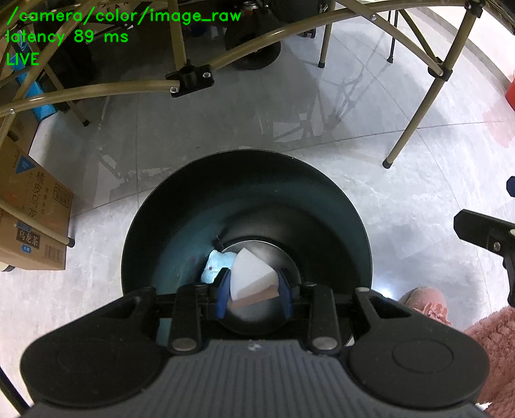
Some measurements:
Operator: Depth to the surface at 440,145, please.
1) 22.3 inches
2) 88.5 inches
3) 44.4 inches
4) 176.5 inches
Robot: 1) 22.3 inches
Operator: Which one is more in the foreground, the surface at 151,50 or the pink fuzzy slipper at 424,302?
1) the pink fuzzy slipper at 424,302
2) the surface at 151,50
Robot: 1) the pink fuzzy slipper at 424,302
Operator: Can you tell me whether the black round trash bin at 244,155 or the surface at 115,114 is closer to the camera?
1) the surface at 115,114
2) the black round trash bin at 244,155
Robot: 2) the black round trash bin at 244,155
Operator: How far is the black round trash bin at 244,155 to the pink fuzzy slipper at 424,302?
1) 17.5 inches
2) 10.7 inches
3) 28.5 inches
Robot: 1) 17.5 inches
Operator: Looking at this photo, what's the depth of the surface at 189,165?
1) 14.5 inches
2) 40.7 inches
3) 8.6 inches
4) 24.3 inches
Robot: 3) 8.6 inches
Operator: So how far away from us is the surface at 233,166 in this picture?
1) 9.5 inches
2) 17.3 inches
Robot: 1) 9.5 inches
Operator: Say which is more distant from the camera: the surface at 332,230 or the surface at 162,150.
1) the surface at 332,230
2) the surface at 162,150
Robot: 2) the surface at 162,150
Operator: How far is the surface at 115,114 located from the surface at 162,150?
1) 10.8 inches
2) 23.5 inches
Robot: 1) 10.8 inches
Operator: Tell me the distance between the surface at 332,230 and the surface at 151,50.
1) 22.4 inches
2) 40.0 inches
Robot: 2) 40.0 inches
